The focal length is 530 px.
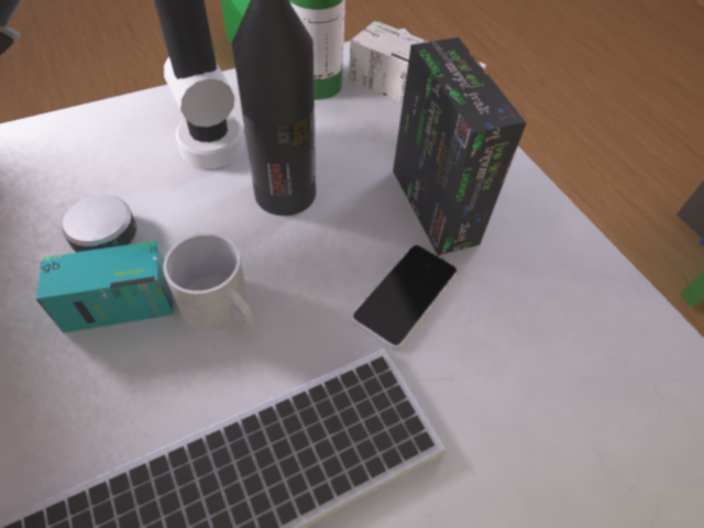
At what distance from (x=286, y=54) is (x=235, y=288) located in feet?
0.84

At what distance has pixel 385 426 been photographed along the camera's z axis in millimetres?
558

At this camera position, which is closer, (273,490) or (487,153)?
(273,490)

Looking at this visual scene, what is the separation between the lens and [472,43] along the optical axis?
2.56 meters

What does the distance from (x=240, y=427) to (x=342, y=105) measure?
558 millimetres

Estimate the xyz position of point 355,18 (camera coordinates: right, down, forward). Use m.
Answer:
(0.019, -1.218, 2.650)

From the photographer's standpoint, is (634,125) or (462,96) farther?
(634,125)

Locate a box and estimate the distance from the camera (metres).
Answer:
(453,143), 0.589 metres

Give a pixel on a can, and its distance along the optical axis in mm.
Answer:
(98, 223), 674 mm

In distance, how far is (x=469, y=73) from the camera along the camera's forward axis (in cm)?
60.5

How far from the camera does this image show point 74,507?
19.59 inches

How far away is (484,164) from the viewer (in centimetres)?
59.0

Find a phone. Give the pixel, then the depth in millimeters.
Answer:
(404, 296), 661 millimeters

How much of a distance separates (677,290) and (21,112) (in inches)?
98.69

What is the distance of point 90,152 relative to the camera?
0.80m

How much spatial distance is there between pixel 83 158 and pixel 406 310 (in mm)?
528

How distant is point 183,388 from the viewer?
58.8 centimetres

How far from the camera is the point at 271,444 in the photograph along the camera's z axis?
0.54 metres

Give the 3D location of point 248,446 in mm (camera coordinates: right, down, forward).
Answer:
(-105, 184, 540)

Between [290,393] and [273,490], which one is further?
[290,393]
